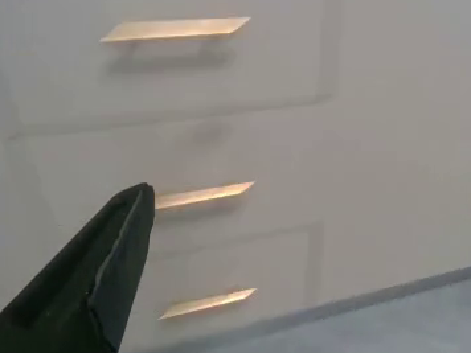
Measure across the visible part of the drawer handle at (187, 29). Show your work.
Real size ≈ 15.0 cm
Edge pixels: (110, 32), (241, 27)
Size in the image = √((241 − 110)² + (32 − 27)²) = 131 px
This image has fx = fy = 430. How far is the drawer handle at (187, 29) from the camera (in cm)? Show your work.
Distance from the camera = focal length × real size ÷ size in the image = 430 × 15.0 ÷ 131 = 49.2 cm
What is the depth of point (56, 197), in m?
0.560
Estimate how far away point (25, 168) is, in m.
0.527
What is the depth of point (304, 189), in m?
0.699
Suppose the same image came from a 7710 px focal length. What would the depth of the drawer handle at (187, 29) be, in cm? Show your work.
Distance from the camera = focal length × real size ÷ size in the image = 7710 × 15.0 ÷ 131 = 882.8 cm
